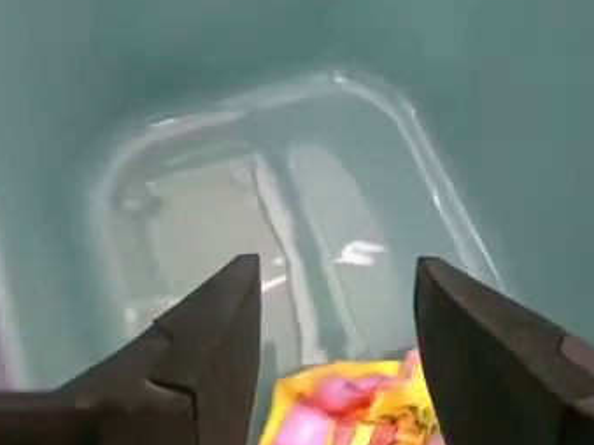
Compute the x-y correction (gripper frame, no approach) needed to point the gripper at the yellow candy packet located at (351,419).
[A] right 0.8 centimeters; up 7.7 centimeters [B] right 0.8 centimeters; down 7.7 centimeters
[B]
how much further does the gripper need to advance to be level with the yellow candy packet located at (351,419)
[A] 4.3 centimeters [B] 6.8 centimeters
[A]
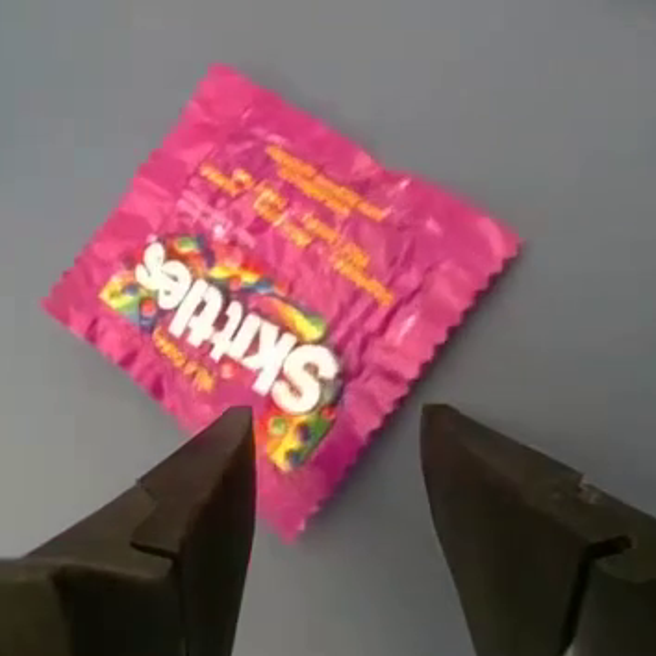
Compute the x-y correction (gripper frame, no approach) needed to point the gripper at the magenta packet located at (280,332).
left 1.1 centimeters; up 1.5 centimeters
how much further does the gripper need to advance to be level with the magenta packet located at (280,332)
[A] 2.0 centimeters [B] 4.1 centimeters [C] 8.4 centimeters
[A]
